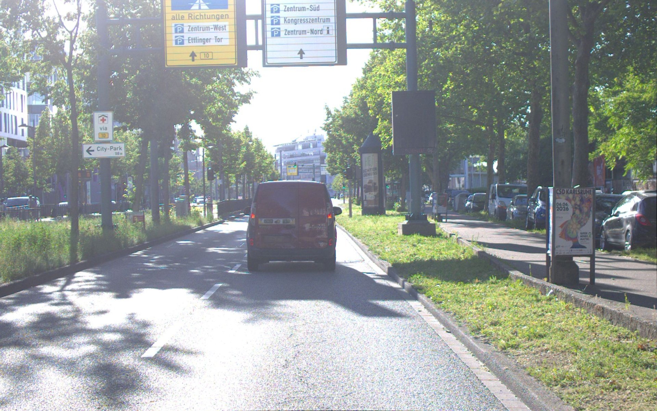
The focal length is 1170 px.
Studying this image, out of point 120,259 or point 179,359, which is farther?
point 120,259

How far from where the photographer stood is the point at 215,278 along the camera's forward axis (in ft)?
71.9

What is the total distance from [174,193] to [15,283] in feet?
106

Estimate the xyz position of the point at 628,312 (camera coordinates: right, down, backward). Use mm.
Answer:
(3230, 1178, -12552)

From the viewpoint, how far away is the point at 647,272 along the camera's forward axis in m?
19.7

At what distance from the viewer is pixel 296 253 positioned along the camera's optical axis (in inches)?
864

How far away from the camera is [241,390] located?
918 cm

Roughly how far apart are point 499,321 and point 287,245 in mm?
9854

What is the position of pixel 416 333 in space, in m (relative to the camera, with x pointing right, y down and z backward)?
(1.00, 1.44, -12.95)

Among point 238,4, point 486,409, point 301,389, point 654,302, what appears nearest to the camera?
point 486,409

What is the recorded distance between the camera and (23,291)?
1808cm

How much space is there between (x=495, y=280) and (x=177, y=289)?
5.15 metres

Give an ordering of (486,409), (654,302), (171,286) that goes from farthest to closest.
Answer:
(171,286) > (654,302) > (486,409)

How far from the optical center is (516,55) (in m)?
43.7

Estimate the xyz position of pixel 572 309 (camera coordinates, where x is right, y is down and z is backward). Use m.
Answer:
(2.71, 1.19, -12.93)

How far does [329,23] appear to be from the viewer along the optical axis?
3520 cm

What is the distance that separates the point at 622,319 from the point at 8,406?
18.9 feet

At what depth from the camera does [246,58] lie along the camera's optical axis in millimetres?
35164

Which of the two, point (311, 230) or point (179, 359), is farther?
point (311, 230)

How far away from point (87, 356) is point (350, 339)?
285cm

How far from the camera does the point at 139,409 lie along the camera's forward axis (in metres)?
8.42

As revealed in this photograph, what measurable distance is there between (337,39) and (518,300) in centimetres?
2144

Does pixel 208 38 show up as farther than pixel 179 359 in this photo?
Yes
